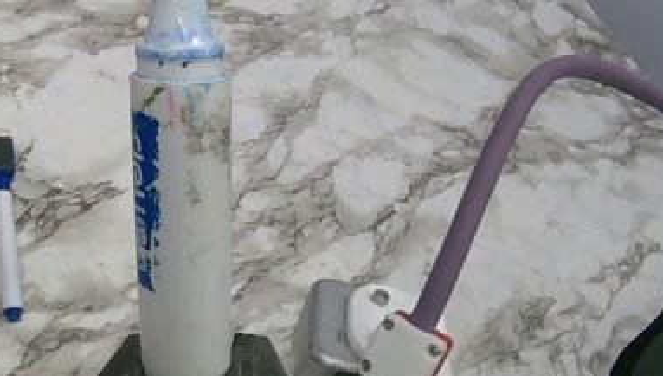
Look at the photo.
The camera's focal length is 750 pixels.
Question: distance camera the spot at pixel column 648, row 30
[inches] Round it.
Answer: Somewhere near 32 inches.

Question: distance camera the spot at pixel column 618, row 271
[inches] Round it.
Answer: Somewhere near 23 inches.

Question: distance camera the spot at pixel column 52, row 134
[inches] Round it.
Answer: Somewhere near 16 inches.

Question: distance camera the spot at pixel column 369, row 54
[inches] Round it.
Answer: Somewhere near 23 inches.

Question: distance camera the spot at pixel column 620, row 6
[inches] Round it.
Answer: Somewhere near 32 inches.

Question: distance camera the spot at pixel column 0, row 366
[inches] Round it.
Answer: Somewhere near 13 inches.

